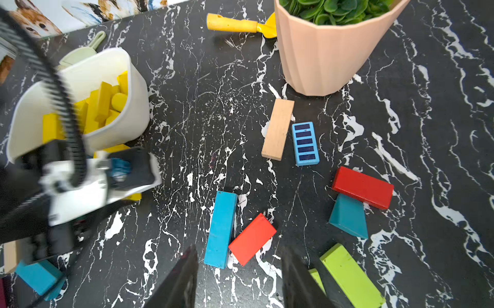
Estimate the physical length of the red block located at [252, 240] from the picture. Give it in cm. Answer in a sentence.
=> It comes to about 6.0cm.
Quick one: depth of the blue bar located at [220, 229], in cm? Tell me briefly.
=> Approximately 23.4cm.
